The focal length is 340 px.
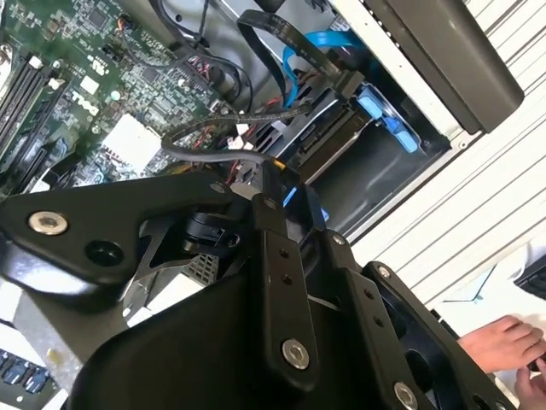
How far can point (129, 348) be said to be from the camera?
57 millimetres

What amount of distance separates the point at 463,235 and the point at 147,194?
1.454 feet

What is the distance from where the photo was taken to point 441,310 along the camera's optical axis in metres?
0.640

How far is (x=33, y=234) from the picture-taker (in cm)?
6.3

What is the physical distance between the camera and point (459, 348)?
0.091 m

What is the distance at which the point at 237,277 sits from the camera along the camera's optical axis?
8.6cm

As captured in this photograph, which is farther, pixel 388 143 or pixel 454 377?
pixel 388 143

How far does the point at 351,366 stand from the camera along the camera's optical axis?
74 mm

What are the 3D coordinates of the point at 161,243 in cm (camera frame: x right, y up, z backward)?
(-3.2, -1.0, -9.7)

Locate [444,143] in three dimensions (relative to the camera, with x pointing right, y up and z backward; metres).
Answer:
(0.103, 0.038, -0.200)

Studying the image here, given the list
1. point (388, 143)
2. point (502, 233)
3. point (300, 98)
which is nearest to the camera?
point (300, 98)

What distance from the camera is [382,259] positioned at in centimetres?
44.4

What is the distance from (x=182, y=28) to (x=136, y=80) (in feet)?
0.207

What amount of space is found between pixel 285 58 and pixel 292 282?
6.11 inches

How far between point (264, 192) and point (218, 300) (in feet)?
0.170

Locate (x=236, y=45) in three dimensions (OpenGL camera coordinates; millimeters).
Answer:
(-34, 151, -311)

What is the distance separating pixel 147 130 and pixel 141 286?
15.1 cm

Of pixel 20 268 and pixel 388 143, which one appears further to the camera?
pixel 388 143

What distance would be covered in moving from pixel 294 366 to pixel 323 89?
0.192m

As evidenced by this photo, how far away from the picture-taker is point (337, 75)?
0.167 m

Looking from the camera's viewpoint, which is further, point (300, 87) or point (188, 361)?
point (300, 87)

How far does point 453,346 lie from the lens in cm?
9.0

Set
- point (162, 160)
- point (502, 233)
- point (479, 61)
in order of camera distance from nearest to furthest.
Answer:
point (479, 61), point (162, 160), point (502, 233)
